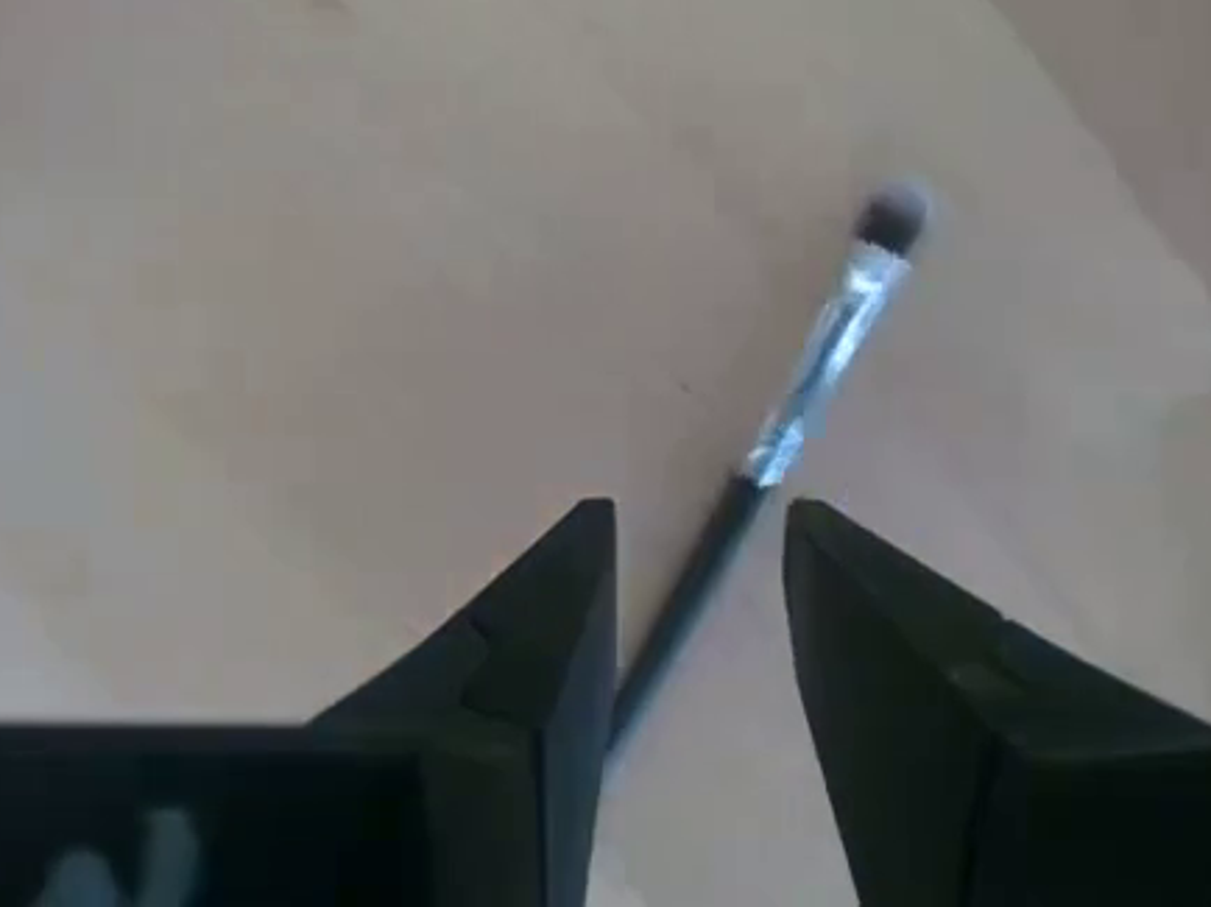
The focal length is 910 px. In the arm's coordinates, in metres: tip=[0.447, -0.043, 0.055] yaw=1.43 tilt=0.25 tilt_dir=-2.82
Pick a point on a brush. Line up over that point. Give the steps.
Brush: pixel (807, 420)
Spot straight below the gripper: (718, 474)
Error right in the image ≈ 0.015 m
Error up in the image ≈ 0.009 m
Image right, in the arm's axes = (cos(yaw), sin(yaw)) = (cos(1.43), sin(1.43)) = (0.140, 0.990)
Image up, in the arm's axes = (-sin(yaw), cos(yaw)) = (-0.990, 0.140)
Move = error right × image right + error up × image up = 0.015 × (0.140, 0.990) + 0.009 × (-0.990, 0.140) = (-0.007, 0.016) m
Target = tip + move = (0.447, -0.043) + (-0.007, 0.016) = (0.440, -0.027) m
Length of the move = √((-0.007)² + 0.016²) = 0.017 m
Already lined up (within 0.02 m)? 0.017 < 0.02, so yes
